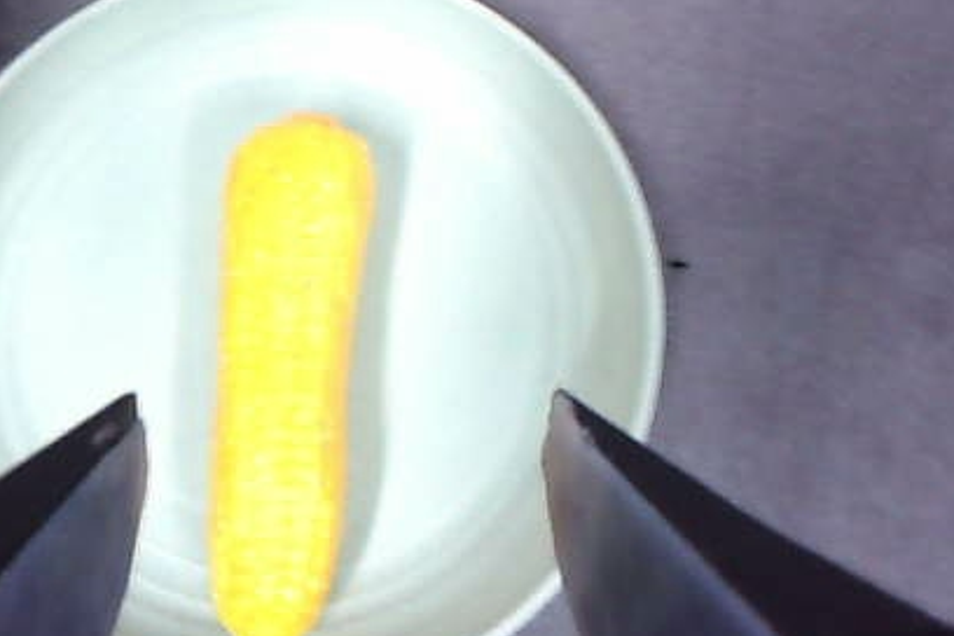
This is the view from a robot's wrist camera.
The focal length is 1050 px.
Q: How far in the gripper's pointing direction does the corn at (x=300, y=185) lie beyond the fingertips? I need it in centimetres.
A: about 13.5 cm
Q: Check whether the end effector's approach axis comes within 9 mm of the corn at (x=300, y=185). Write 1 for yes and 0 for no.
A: 0
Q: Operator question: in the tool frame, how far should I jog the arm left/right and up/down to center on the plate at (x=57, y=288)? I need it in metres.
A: 0.082 m to the left, then 0.055 m down
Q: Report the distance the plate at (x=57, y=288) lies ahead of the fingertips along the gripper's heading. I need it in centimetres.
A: about 15.6 cm
